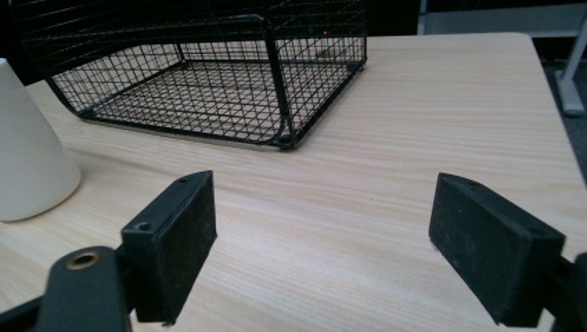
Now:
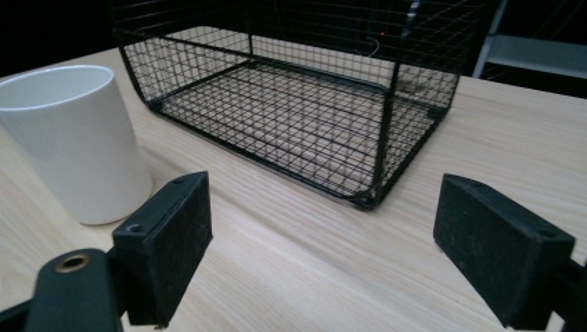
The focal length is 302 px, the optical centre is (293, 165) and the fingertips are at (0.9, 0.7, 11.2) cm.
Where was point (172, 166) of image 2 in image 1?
[103, 158]
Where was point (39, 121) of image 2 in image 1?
out of view
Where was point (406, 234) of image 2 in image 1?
[326, 161]
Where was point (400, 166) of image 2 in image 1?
[319, 111]
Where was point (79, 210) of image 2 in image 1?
[3, 210]
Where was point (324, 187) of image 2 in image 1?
[246, 139]
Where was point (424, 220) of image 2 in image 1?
[343, 147]
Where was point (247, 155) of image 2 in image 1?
[174, 132]
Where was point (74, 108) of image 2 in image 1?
out of view
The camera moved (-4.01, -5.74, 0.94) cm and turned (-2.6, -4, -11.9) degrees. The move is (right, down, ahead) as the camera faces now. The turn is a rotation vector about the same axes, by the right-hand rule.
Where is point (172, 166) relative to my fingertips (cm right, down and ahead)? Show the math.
In image 1: (103, 158)
Lens distortion: small
Corrected for the turn = (103, 158) rotated by (2.6, 4, 11.9) degrees = (137, 109)
Shift in y = 109 - 166 = -57 px
Pixels from centre = 109 - 165 = -56 px
Depth = (focal length × move down - pixels from centre × move ahead) / shift = (302 × (-5.74) - (-56) × 0.94) / (-57) = (-1733.48 - (-52.64)) / (-57) = -1680.84 / (-57) = 29.5 cm
Right of the camera = (x - centre x) × depth / focal length = (172 - 293) × 29.5 / 302 = -11.8 cm
Down from the camera = (y - centre y) × depth / focal length = (166 - 165) × 29.5 / 302 = 0.1 cm
Offset = (right, down, depth) - fingertips = (-11.8, 0.1, 29.5) - (0.9, 0.7, 11.2) = (-12.7, -0.6, 18.3) cm
Between the fingers? no
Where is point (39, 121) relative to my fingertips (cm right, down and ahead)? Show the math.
In image 1: out of view, so can't triangulate
Estimated depth ≈ 17.1 cm
Right of the camera ≈ -14.5 cm
Down from the camera ≈ -2.6 cm
Offset = (right, down, depth) - fingertips = (-14.5, -2.6, 17.1) - (0.9, 0.7, 11.2) = (-15.4, -3.3, 5.9) cm
Between the fingers? no
